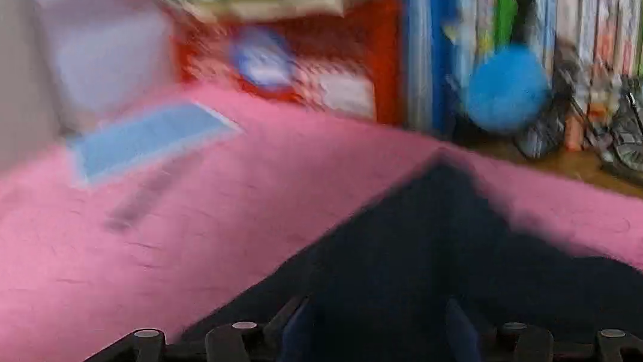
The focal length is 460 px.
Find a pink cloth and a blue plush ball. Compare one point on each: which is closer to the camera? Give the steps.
Pink cloth: at (48, 288), depth: about 24.8 cm
Blue plush ball: at (508, 90), depth: about 35.3 cm
Compare the depths: 24.8 < 35.3
Closer: pink cloth
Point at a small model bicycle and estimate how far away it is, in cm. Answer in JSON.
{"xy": [641, 134], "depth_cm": 35.5}
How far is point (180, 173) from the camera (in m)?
0.379
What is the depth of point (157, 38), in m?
0.549
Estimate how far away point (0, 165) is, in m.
0.397
